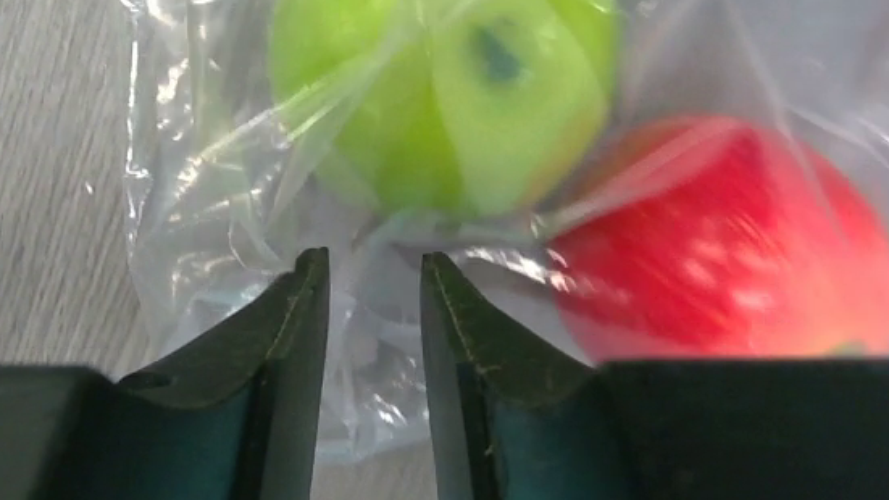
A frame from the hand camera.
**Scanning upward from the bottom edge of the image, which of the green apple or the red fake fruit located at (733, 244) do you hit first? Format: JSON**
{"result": "the red fake fruit"}

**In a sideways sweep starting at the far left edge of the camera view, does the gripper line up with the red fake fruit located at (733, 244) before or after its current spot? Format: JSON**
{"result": "after"}

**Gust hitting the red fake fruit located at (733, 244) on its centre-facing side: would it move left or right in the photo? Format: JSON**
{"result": "right"}

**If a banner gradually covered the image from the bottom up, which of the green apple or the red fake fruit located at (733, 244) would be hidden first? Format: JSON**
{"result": "the red fake fruit"}

